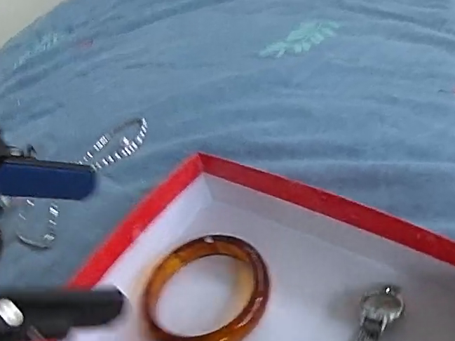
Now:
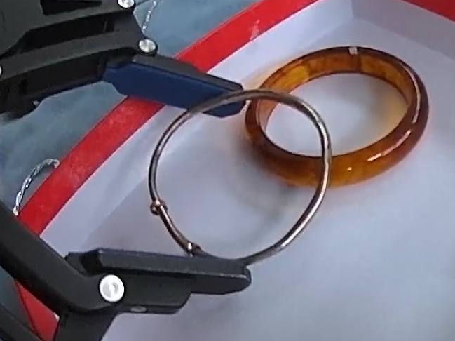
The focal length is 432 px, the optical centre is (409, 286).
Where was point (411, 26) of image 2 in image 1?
[253, 204]
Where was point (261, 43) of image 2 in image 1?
[141, 240]
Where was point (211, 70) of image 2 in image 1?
[112, 271]
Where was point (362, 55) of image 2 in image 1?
[216, 242]
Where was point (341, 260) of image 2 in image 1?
out of view
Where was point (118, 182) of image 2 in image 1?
out of view
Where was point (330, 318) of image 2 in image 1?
out of view
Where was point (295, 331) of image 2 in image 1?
out of view
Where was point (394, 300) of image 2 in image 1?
out of view
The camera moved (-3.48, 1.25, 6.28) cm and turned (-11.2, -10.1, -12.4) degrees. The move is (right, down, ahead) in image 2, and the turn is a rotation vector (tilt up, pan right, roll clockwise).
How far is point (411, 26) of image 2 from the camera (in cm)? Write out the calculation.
Same point in image 1: (253, 204)
Lens distortion: too large to triangulate
Depth by eye: about 18.0 cm
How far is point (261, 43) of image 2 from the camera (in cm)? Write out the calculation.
Same point in image 1: (141, 240)
Lens distortion: too large to triangulate
Depth by eye: about 16.8 cm
